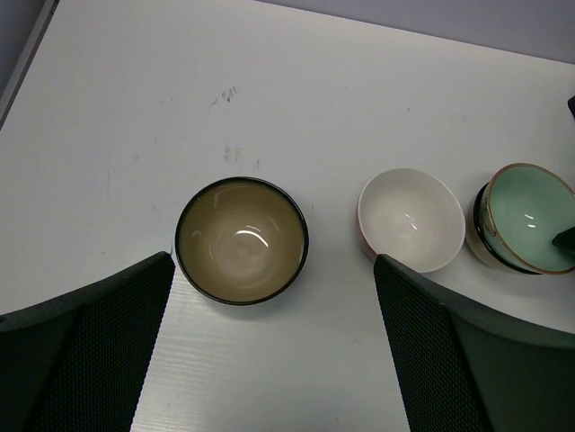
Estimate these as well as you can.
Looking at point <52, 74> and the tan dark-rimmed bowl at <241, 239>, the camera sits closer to the tan dark-rimmed bowl at <241, 239>.
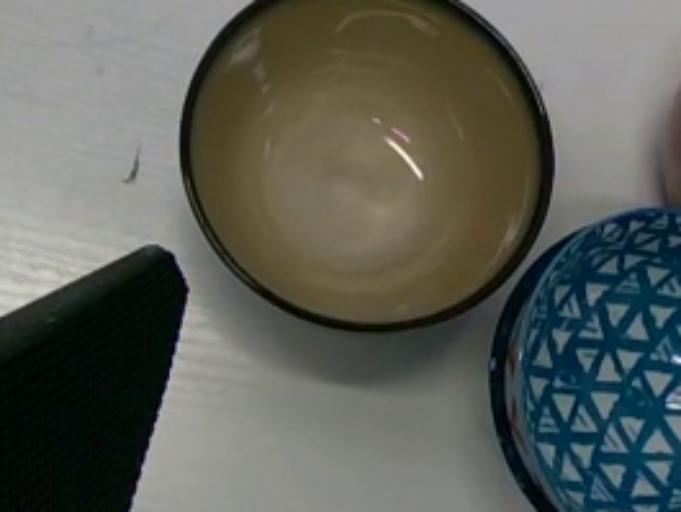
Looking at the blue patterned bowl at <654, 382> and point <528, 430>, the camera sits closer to point <528, 430>.
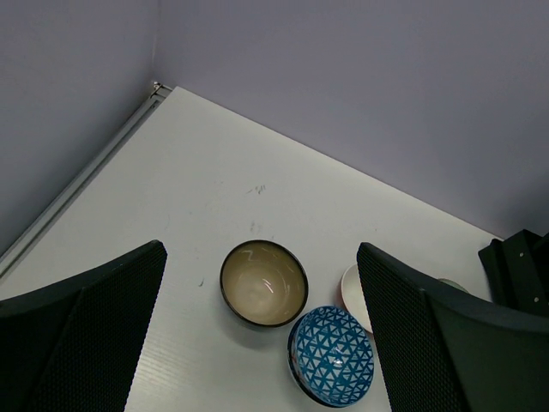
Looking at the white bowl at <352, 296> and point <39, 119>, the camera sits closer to point <39, 119>.
